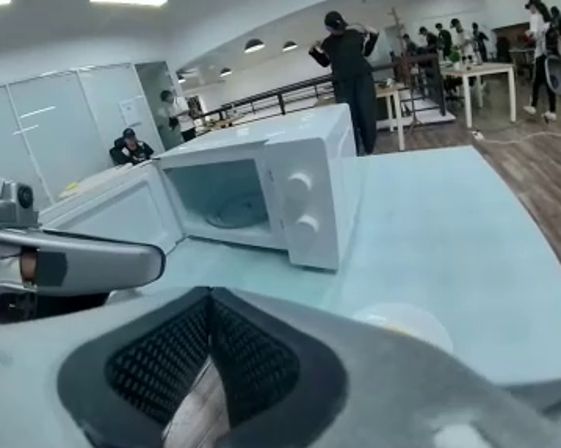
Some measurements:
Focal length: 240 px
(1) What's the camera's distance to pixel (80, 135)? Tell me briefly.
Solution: The z-distance from the camera to pixel (80, 135) is 217.8 centimeters.
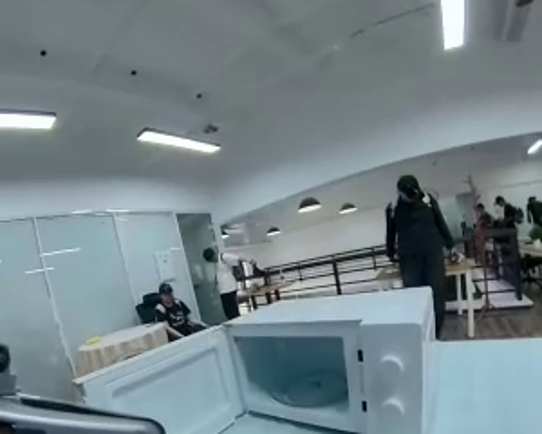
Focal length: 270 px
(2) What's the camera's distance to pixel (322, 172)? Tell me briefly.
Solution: The z-distance from the camera to pixel (322, 172) is 395.0 centimeters.
